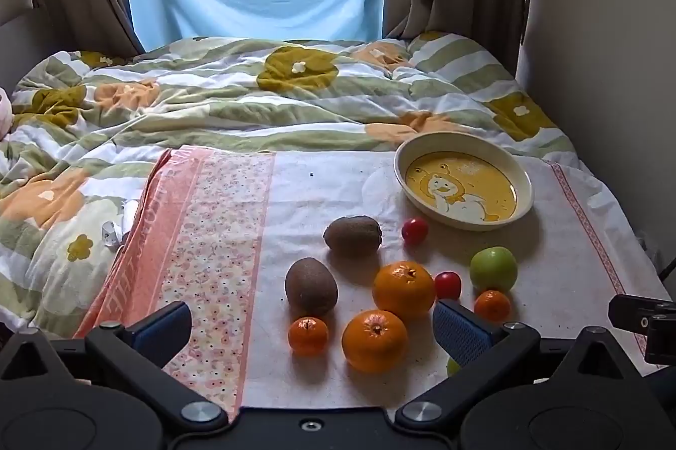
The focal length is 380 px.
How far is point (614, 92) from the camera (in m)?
0.819
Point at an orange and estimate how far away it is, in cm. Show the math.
Pixel: (374, 338)
Endpoints: (341, 341), (407, 341)
Size in pixels = 407 - 341 = 66 px
Physical size: about 5.8 cm
Depth = focal length * physical size / size in pixels = 380 * 5.8 / 66 = 33.4 cm
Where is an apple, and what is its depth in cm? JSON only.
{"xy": [494, 268], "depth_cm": 35.2}
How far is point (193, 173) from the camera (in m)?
0.543
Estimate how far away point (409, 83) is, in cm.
103.9
